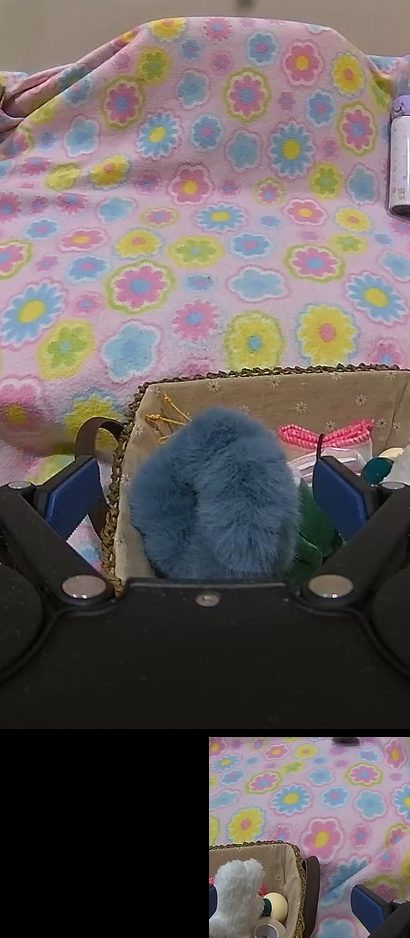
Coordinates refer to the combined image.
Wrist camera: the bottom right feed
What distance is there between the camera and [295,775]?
0.451 metres

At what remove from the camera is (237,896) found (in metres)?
0.204

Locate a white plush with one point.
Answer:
(234,901)

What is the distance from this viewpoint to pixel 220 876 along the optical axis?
0.199 metres

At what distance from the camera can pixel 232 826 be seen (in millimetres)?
356

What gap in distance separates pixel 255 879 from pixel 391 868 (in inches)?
6.41

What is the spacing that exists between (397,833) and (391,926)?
0.913 ft

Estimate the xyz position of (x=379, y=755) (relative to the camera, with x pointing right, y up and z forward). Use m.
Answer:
(0.144, 0.163, 0.481)

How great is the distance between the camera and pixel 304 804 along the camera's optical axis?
1.262ft

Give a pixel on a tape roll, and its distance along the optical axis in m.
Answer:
(267, 933), 0.268 m

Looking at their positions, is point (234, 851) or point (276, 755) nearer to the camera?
point (234, 851)

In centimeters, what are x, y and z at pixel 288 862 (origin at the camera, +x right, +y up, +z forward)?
(-2.5, -3.0, 30.8)

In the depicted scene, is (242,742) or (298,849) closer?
(298,849)

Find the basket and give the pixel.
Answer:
[224, 857]

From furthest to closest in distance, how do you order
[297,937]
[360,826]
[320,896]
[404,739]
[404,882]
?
[404,739]
[360,826]
[320,896]
[404,882]
[297,937]

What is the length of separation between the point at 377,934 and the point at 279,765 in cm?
46.0

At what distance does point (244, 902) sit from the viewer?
21.0 cm

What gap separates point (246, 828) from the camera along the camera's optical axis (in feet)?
1.160

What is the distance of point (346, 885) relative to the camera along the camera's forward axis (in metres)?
0.312

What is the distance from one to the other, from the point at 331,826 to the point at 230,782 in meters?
0.228
